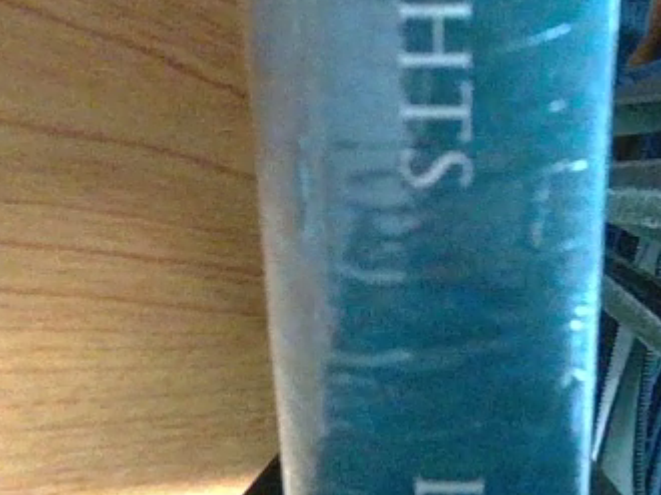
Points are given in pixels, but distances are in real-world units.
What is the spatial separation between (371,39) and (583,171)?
0.51 inches

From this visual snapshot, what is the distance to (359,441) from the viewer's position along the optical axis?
46mm

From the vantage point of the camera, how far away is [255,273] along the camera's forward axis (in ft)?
0.55

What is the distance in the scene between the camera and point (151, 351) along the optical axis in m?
0.15

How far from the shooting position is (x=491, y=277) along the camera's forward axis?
0.04 metres

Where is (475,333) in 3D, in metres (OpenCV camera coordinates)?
(0.008, 0.005, 0.042)

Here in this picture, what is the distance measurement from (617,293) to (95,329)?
4.71 inches

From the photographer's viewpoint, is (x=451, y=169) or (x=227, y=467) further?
(x=227, y=467)

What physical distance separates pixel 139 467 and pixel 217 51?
3.18 inches

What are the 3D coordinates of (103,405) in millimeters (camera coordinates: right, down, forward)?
(-40, 28, 149)

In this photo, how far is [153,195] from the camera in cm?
14.6

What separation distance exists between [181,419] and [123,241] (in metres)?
0.04

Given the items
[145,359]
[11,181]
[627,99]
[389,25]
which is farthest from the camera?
[627,99]

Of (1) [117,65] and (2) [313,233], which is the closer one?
(2) [313,233]

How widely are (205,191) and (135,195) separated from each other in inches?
0.58

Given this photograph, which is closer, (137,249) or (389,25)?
(389,25)

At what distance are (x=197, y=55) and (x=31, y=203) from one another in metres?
0.04

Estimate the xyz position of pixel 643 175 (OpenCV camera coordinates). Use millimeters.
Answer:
(70, -16, 167)

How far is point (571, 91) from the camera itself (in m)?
0.04

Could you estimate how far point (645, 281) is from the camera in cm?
18.7

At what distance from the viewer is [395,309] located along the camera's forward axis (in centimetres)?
4.2

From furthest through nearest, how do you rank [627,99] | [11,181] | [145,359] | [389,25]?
[627,99] → [145,359] → [11,181] → [389,25]

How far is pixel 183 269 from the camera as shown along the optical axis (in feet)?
0.51
